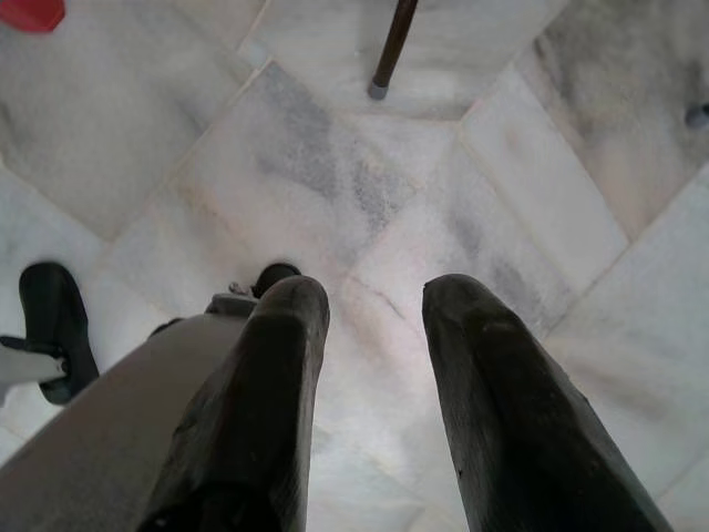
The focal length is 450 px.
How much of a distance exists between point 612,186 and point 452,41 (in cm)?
31.6

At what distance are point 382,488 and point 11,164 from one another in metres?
0.694

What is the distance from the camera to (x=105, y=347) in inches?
24.60

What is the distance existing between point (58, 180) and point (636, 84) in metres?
0.827

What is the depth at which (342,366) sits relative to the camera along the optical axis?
0.650 m

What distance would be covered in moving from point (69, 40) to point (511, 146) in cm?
61.9

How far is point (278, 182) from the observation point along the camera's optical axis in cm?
62.2

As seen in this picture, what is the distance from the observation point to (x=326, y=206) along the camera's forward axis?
63.0cm

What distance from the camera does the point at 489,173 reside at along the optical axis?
0.641m

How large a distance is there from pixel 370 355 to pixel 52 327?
1.413ft

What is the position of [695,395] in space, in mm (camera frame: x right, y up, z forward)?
(536, -211, 692)

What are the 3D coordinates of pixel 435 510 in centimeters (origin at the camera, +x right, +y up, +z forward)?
(12.7, -38.3, 68.0)

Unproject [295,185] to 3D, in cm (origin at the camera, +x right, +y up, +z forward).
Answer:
(-8.1, 10.4, 62.5)

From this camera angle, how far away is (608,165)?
0.652 m

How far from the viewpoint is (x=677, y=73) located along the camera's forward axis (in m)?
0.647

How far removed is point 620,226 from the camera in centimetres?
66.1

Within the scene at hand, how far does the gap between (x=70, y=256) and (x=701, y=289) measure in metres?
0.927

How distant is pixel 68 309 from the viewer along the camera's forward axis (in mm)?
599
